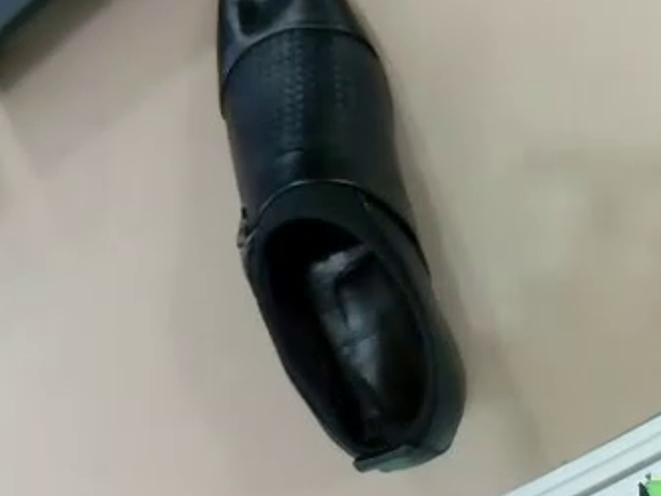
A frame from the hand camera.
What's the camera's distance to the spot at (562,381)?

Approx. 35.3 cm

Tell me the distance between the camera and the spot at (32,72).

Approx. 43.7 cm

Looking at this photo, is the spot at (64,160) or the spot at (586,323) farther from where the picture was taken?

The spot at (64,160)

Please tell me the depth of the spot at (36,457) as seen from the camera.

Approx. 45.3 cm

At what distance from the camera does the spot at (116,315) appear?

Approx. 42.6 cm

How far into the scene is the spot at (421,317), counting from the camera?

Approx. 28.7 cm

Give an estimate of the distance between the spot at (116,315) and the spot at (36,457).

Approx. 12.4 cm

distance the spot at (562,381) and the spot at (32,72)

Approx. 37.2 cm

